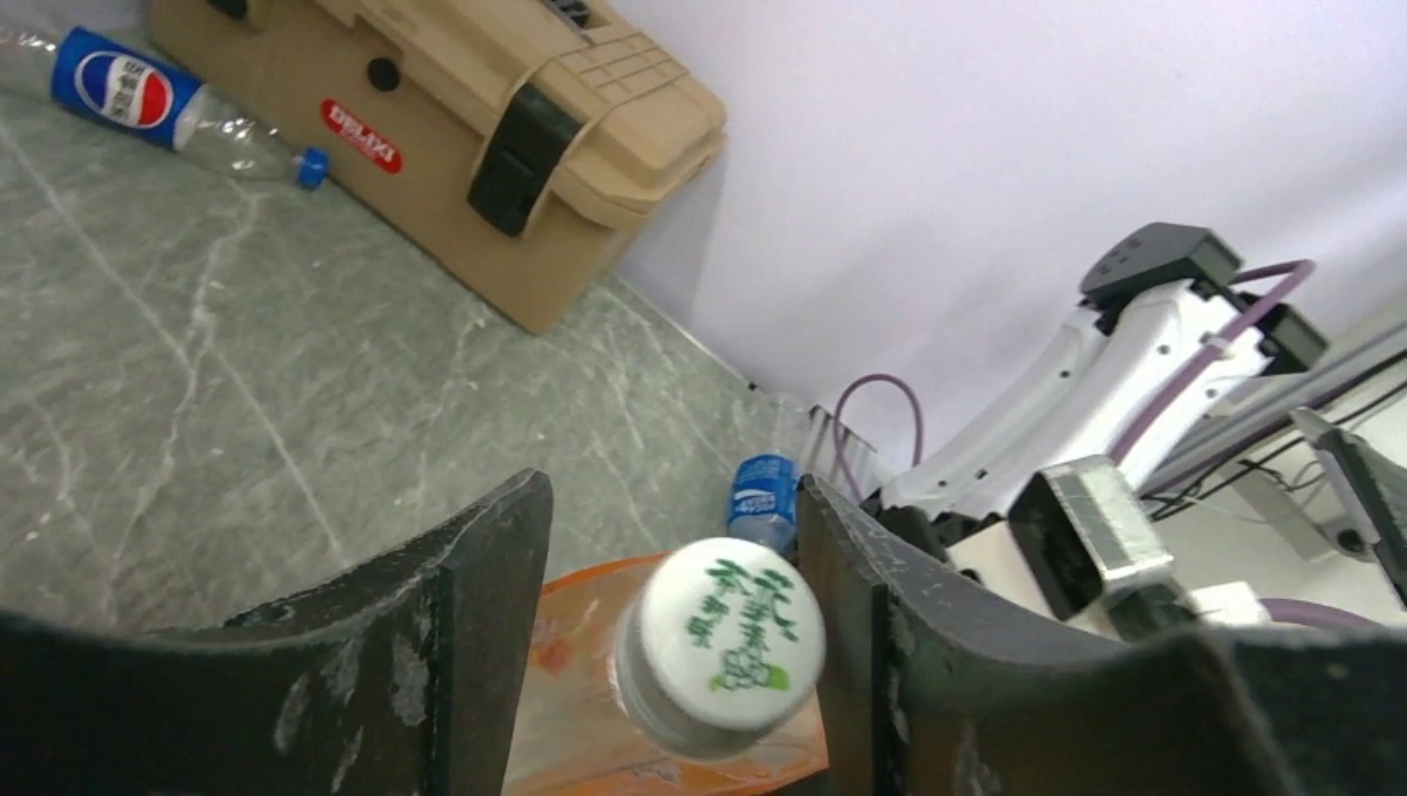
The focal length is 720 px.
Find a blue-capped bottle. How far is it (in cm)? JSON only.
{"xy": [125, 90], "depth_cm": 49.9}
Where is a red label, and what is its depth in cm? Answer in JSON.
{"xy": [354, 131], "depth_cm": 57.8}
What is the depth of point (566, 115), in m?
0.51
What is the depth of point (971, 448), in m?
0.49
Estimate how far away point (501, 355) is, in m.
0.61
